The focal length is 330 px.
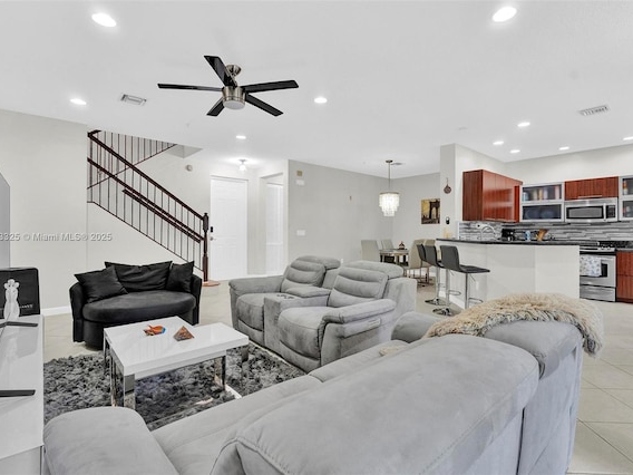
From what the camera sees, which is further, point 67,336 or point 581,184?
point 581,184

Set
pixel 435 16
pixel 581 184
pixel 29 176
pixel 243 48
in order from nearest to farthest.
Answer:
1. pixel 435 16
2. pixel 243 48
3. pixel 29 176
4. pixel 581 184

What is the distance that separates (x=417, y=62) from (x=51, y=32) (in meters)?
2.98

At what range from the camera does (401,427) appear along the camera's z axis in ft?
1.75

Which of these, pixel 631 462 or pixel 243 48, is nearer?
pixel 631 462

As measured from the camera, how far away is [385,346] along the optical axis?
1859 mm

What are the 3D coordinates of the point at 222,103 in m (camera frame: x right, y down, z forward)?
(-0.86, -1.23, 3.07)

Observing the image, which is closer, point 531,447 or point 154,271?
point 531,447

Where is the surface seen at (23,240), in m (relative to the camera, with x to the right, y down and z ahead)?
(-3.74, 0.04, 4.36)

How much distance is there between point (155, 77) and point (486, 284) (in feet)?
16.3

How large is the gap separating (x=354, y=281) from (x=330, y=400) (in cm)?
253

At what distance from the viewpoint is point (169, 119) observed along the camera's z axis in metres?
4.61

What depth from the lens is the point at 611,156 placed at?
5698 millimetres

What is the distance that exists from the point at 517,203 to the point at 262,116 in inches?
208

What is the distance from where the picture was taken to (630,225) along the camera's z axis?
556 centimetres

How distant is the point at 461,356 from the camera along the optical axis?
2.64ft

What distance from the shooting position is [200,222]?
7.25 m

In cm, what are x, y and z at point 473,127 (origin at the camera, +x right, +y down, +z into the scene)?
(227, -159, 475)

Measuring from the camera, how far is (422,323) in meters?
1.94

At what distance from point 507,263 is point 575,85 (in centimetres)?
232

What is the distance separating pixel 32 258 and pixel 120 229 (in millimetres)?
1541

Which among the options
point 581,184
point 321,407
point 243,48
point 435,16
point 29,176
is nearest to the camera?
point 321,407

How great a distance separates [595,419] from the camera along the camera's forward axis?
6.63 feet
